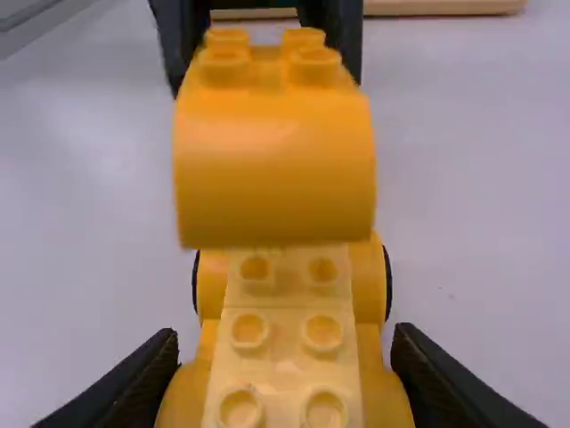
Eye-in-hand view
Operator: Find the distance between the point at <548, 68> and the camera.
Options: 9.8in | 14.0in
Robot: 9.8in
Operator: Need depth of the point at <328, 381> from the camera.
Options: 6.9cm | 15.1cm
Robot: 6.9cm
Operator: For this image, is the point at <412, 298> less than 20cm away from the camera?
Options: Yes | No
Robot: Yes
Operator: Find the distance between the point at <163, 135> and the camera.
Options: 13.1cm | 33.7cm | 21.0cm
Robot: 21.0cm
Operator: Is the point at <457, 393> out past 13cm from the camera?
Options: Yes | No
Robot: No
